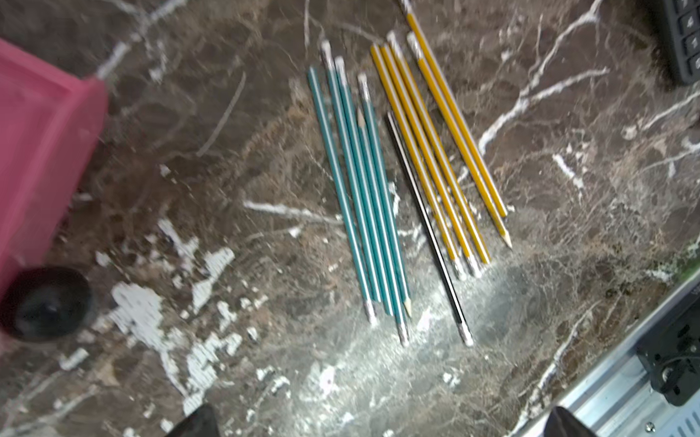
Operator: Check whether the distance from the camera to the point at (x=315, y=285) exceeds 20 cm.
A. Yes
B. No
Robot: A. Yes
